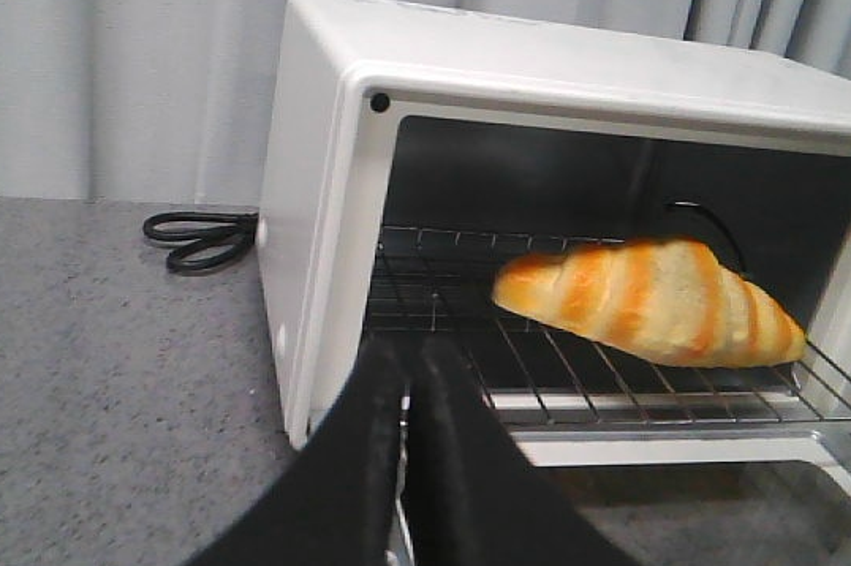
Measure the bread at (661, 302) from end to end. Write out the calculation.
Real span: about 13.7 cm
Edge pixels: (495, 302), (775, 302)
Apparent span = 775 - 495 = 280 px
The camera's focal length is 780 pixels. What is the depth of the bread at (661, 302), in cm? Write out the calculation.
Distance from the camera = focal length * real span / apparent span = 780 * 13.7 / 280 = 38.2 cm
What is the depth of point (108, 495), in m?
0.34
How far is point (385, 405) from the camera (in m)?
0.09
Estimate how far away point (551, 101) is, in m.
0.32
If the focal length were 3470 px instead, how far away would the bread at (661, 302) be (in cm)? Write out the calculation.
Distance from the camera = focal length * real span / apparent span = 3470 * 13.7 / 280 = 169.8 cm
